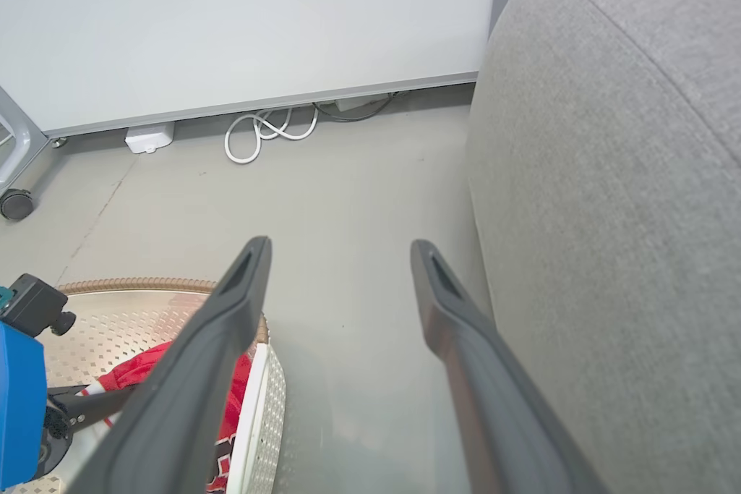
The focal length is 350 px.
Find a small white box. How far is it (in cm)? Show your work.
Pixel: (149, 137)
Endpoints: (126, 141), (172, 136)
Apparent size = √((172 − 126)² + (141 − 136)²) = 46 px
Real size ≈ 9.8 cm
Depth = focal length × real size / apparent size = 350 × 9.8 / 46 = 74.6 cm
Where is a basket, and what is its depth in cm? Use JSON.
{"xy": [136, 283], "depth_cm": 35.0}
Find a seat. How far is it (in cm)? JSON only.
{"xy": [643, 226], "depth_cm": 13.6}
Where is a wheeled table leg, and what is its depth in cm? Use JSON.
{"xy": [17, 205], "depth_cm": 68.1}
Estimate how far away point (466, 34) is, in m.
0.579
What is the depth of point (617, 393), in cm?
13.6
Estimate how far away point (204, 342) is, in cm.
6.9
